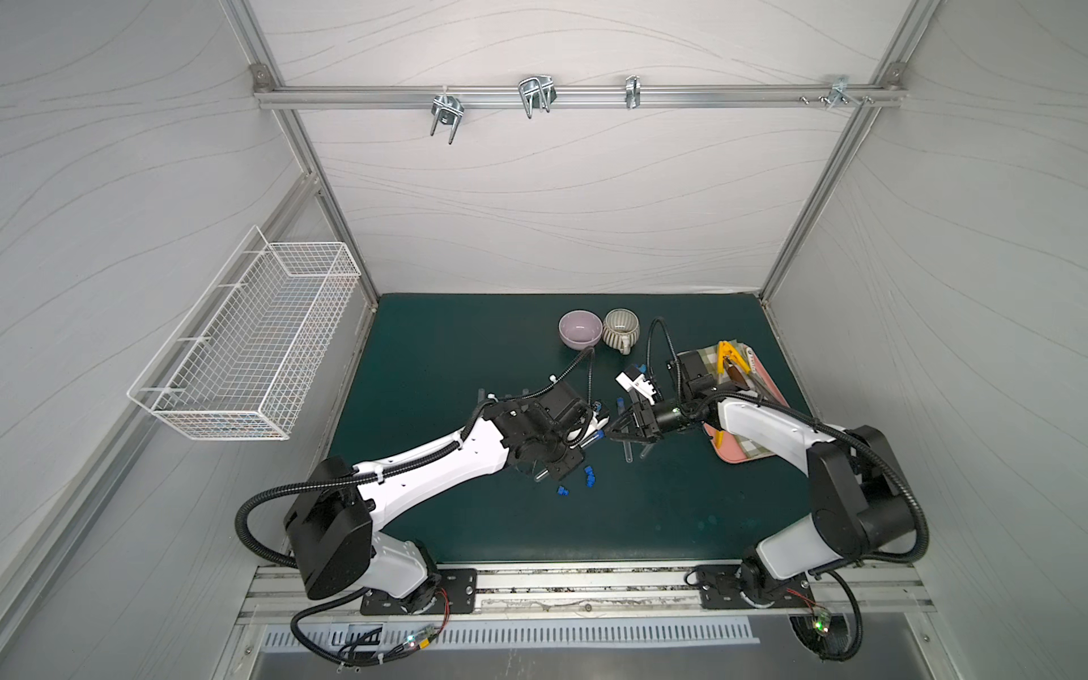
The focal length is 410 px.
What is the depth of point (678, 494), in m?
0.865
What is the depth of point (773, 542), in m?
0.625
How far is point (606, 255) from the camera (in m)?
1.186
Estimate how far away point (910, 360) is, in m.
0.778
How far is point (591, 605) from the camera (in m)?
0.740
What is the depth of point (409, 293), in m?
1.264
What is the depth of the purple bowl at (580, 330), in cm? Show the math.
Actual size ≈ 11.7 cm
Endpoints: (557, 330), (602, 330)
Size in the image = 602 − 557 = 45 px
Depth = focal length × actual size / size in the image = 410 × 11.7 / 45 = 106.6 cm
